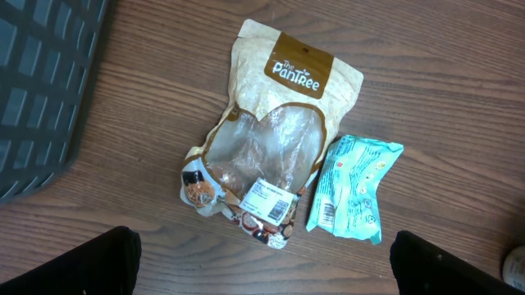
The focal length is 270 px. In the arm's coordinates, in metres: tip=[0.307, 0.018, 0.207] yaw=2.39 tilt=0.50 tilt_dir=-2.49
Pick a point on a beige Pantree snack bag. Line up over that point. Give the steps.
Beige Pantree snack bag: at (248, 172)
Going straight down, the gripper lands at: (245, 186)
Gap right in the picture ≈ 0.003 m
Gap up in the picture ≈ 0.015 m
Picture right, in the arm's axes = (cos(yaw), sin(yaw)) = (cos(2.39), sin(2.39)) = (-0.731, 0.683)
Picture up, in the arm's axes = (-sin(yaw), cos(yaw)) = (-0.683, -0.731)
Move = gap right × picture right + gap up × picture up = 0.003 × (-0.731, 0.683) + 0.015 × (-0.683, -0.731) = (-0.012, -0.009) m
Target = tip + move = (0.307, 0.018) + (-0.012, -0.009) = (0.295, 0.009) m
Length of the move = √((-0.012)² + (-0.009)²) = 0.015 m
Already lined up (within 0.02 m)? 0.015 < 0.02, so yes
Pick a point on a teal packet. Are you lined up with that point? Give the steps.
Teal packet: at (362, 158)
Going straight down, the gripper lands at: (245, 186)
Gap right in the picture ≈ 0.125 m
Gap up in the picture ≈ 0.030 m
Picture right, in the arm's axes = (cos(yaw), sin(yaw)) = (cos(2.39), sin(2.39)) = (-0.731, 0.683)
Picture up, in the arm's axes = (-sin(yaw), cos(yaw)) = (-0.683, -0.731)
Move = gap right × picture right + gap up × picture up = 0.125 × (-0.731, 0.683) + 0.030 × (-0.683, -0.731) = (-0.112, 0.063) m
Target = tip + move = (0.307, 0.018) + (-0.112, 0.063) = (0.195, 0.081) m
Length of the move = √((-0.112)² + 0.063²) = 0.129 m
Lined up (within 0.02 m)? 0.129 ≥ 0.02, so no
